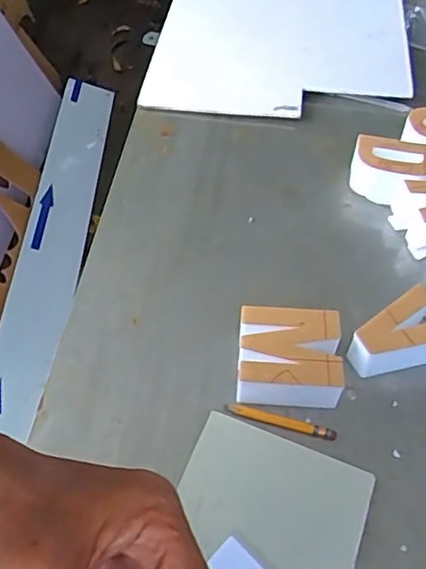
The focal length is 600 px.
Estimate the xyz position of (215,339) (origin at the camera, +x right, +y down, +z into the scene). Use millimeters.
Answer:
(2, 49, 542)

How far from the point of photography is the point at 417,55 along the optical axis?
82.3 cm

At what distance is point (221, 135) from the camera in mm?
709

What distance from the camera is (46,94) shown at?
5.697 feet

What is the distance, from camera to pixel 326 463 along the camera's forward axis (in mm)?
480

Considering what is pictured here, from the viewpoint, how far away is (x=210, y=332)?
54.9 cm

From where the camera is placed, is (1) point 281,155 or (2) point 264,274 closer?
(2) point 264,274

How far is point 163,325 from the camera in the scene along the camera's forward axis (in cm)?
55.8

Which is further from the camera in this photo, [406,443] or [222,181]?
[222,181]

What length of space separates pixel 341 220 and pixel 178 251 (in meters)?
0.180

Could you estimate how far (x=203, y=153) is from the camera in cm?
69.3

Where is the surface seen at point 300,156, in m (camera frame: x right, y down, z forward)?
(0.101, -0.148, 0.691)

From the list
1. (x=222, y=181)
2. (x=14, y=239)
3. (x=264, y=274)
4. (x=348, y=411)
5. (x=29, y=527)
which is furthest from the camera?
(x=14, y=239)

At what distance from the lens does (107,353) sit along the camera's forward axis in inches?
21.51

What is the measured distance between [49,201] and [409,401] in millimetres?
1306

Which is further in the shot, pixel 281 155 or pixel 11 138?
pixel 11 138

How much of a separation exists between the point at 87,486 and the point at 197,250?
393 millimetres

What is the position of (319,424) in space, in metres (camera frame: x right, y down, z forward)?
(0.088, 0.115, 0.502)

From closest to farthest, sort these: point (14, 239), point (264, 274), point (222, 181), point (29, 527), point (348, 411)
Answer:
point (29, 527) → point (348, 411) → point (264, 274) → point (222, 181) → point (14, 239)

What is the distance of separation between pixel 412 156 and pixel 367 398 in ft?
0.875

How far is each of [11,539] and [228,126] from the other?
58.2 centimetres

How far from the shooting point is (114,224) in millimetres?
636

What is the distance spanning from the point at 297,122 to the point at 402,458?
0.412 meters
